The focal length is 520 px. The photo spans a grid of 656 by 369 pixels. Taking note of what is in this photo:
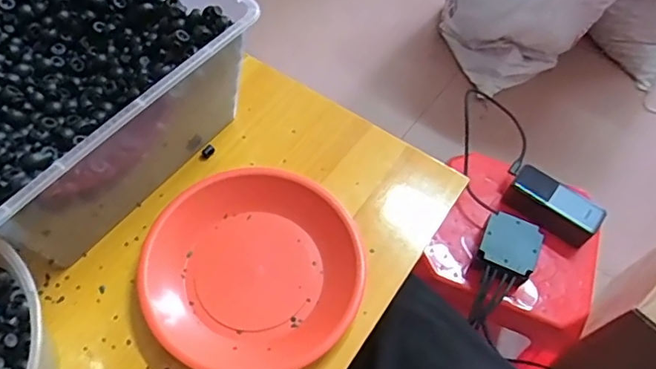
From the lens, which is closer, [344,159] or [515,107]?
[344,159]

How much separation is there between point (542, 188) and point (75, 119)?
24.31 inches

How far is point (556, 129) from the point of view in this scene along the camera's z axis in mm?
1284

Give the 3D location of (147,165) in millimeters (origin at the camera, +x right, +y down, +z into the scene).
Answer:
(-182, -19, 519)

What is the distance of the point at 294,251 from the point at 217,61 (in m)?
0.19

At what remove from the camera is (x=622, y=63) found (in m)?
1.26

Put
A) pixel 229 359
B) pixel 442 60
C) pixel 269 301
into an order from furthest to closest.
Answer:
pixel 442 60 → pixel 269 301 → pixel 229 359

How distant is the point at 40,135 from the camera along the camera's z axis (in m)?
0.45

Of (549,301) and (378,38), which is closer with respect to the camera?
(549,301)

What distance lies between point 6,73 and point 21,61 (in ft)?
0.07

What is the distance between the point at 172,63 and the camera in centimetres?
48.2

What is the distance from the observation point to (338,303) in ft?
1.55

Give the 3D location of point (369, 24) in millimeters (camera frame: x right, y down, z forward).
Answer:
(122, -480, 1566)

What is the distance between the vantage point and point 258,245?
0.50m

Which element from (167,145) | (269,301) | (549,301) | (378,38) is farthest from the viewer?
(378,38)

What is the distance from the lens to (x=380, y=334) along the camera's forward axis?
1.849 ft

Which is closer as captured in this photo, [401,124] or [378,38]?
[401,124]

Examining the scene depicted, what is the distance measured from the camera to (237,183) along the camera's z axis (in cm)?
51.5

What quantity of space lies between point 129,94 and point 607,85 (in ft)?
3.67

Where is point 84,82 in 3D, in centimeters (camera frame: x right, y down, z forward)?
(-24.1, -10.2, 50.7)

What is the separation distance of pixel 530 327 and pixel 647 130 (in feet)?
2.42

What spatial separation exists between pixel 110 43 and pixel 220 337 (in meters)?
0.32

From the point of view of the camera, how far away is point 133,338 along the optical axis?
447 millimetres
